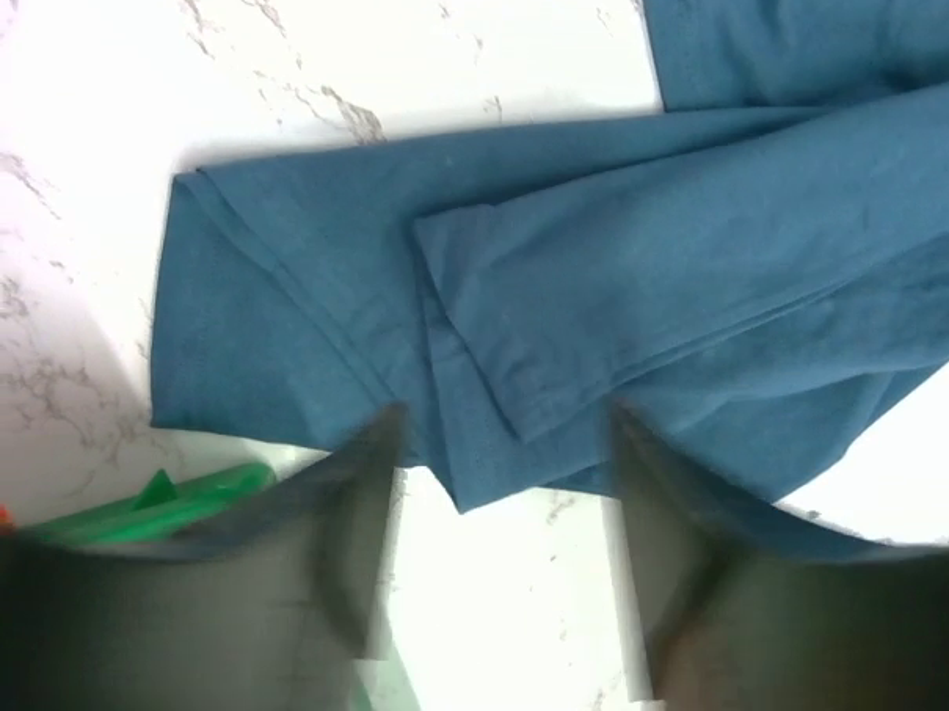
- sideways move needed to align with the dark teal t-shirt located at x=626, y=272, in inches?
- 1.8 inches right
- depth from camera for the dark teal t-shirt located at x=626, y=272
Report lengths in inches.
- 9.1 inches
